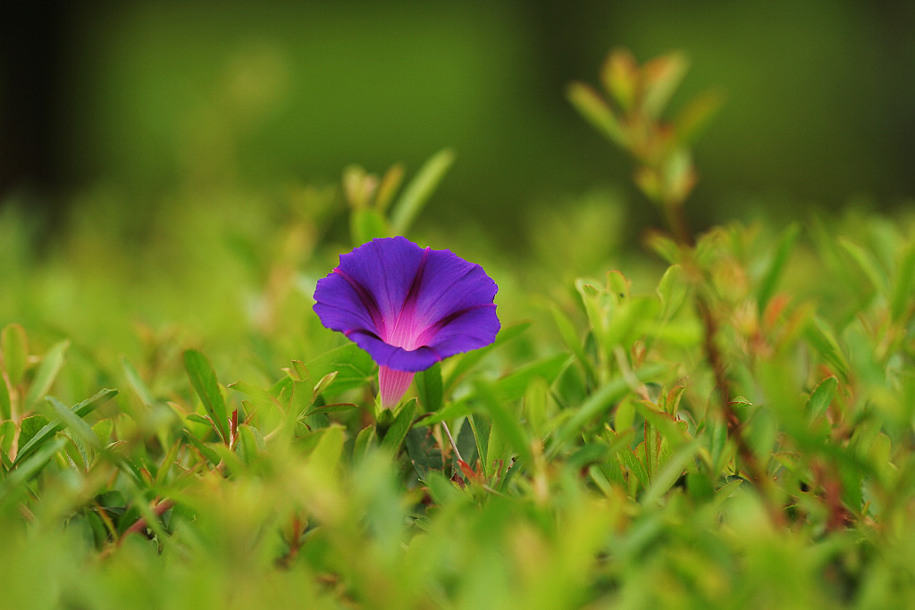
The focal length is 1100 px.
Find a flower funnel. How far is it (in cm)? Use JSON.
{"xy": [408, 308], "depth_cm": 34.7}
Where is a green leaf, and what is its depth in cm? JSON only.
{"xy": [600, 405], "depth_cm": 29.9}
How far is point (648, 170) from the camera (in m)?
0.374
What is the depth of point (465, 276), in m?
0.340
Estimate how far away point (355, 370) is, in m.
0.332
